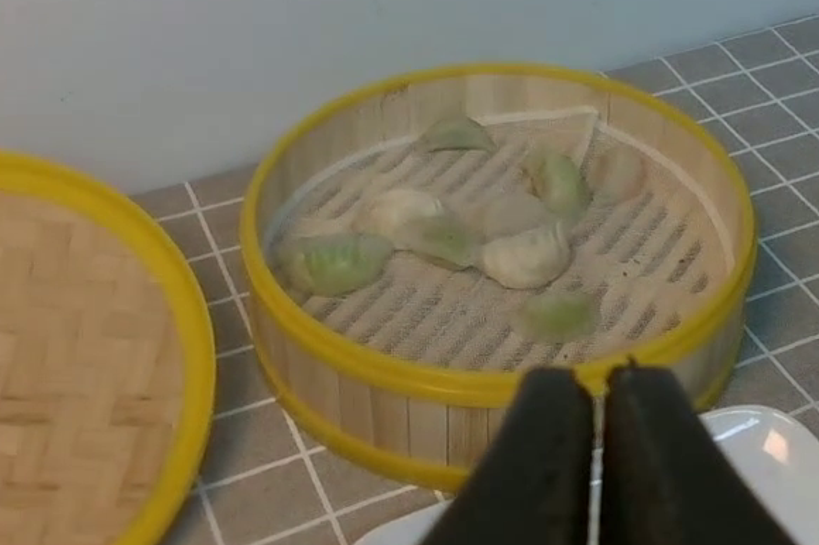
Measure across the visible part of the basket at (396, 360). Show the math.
Real size ~ 25.9 cm
Opposite edges: (254, 338), (743, 179)
Size in pixels = sqrt((743 - 254)**2 + (338 - 179)**2) = 514 px
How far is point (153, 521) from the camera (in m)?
0.541
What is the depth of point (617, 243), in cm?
68.7
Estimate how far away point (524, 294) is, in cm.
65.0
